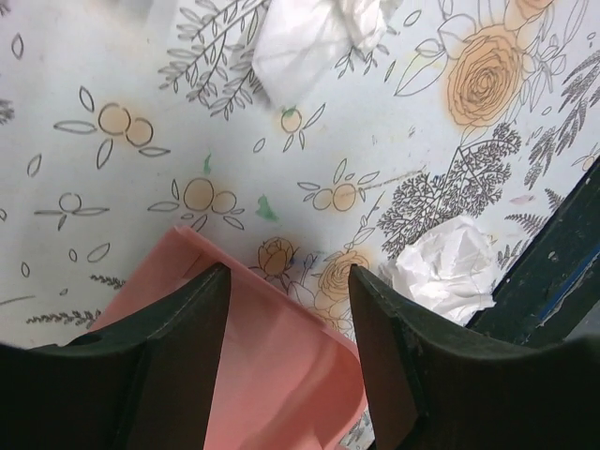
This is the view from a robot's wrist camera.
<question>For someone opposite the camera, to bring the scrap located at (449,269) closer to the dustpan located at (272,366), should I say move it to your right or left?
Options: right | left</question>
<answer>right</answer>
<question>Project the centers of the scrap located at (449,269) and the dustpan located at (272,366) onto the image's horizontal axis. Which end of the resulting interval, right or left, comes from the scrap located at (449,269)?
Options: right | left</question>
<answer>right</answer>
